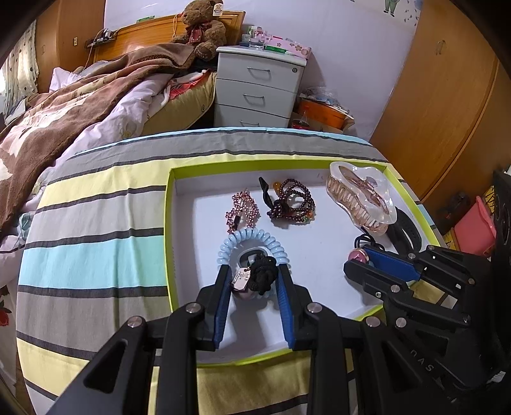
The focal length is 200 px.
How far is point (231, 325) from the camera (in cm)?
11.8
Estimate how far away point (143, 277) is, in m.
0.127
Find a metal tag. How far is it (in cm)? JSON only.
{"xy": [242, 277], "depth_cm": 12.3}
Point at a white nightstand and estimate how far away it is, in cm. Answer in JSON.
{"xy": [258, 82], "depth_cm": 73.5}
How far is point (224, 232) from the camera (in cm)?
16.1
